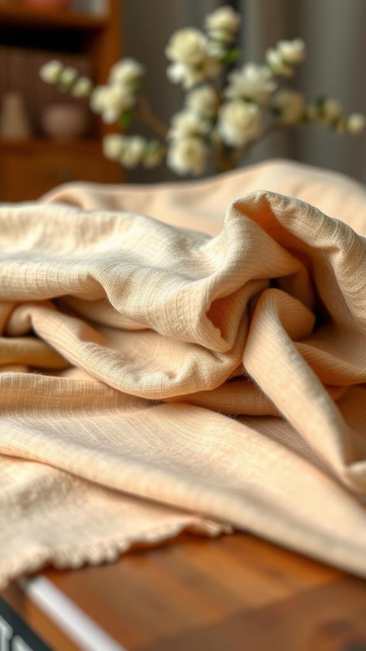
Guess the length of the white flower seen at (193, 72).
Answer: Around 0.06 m
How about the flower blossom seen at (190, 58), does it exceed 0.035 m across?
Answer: Yes
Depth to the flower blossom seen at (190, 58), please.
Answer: Around 1.21 m
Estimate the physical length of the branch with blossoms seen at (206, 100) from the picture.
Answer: Around 0.36 m
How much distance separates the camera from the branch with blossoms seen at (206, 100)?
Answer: Around 1.26 m
